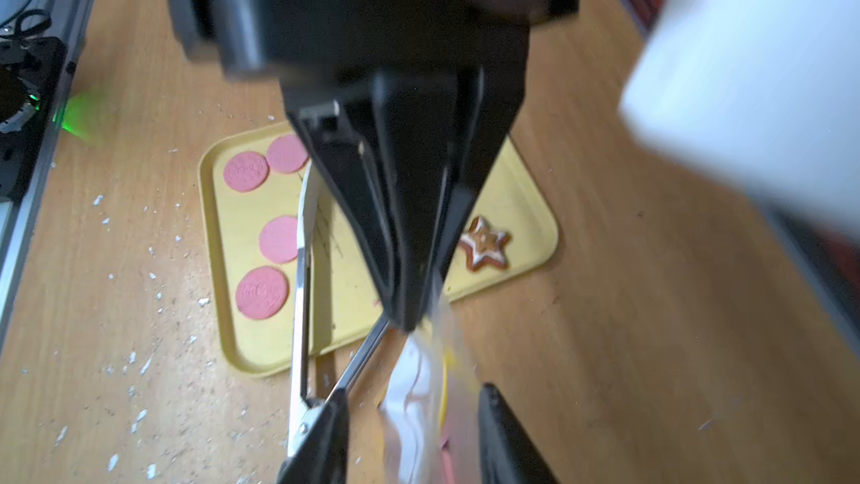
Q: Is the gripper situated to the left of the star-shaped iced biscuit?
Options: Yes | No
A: Yes
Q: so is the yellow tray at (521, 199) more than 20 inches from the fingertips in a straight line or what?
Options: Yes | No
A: No
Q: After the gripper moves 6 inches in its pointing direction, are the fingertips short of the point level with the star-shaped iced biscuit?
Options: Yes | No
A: Yes
